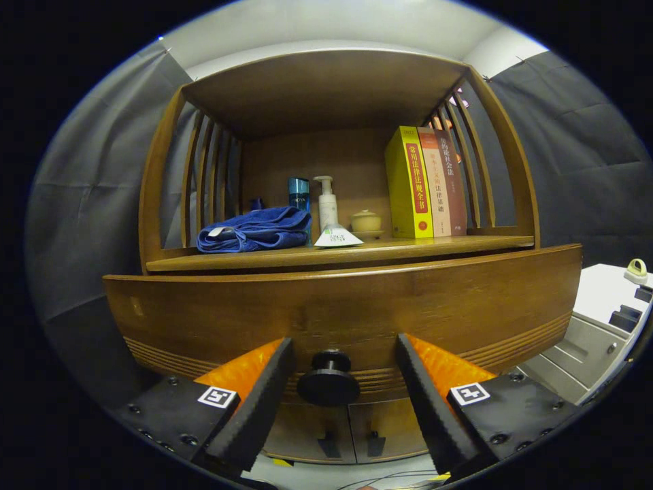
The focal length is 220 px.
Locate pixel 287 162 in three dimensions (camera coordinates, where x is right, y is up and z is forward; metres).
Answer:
(-0.112, 0.263, 0.576)

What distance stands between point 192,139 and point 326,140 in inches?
14.31

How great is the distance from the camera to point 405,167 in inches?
15.80

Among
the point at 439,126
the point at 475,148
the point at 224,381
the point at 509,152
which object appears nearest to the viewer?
the point at 224,381

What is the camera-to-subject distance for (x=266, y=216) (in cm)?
38.4

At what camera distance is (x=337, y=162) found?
56.7cm

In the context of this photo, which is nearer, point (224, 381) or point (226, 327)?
point (224, 381)

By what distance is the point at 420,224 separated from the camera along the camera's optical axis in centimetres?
39.3

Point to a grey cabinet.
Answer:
(592, 340)

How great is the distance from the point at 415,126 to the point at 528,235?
49.8 cm

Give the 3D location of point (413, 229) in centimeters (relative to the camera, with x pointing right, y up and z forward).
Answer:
(16.4, 3.6, 39.8)

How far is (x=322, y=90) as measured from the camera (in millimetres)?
371

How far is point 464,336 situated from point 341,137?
0.609 m

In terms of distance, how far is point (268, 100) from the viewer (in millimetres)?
387

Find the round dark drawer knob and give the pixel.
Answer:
[328,379]

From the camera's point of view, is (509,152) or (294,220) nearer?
(509,152)

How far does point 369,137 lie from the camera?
1.826 feet

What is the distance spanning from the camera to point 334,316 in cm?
15.8

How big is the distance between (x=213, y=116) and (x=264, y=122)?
140mm

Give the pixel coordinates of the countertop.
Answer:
(340, 252)
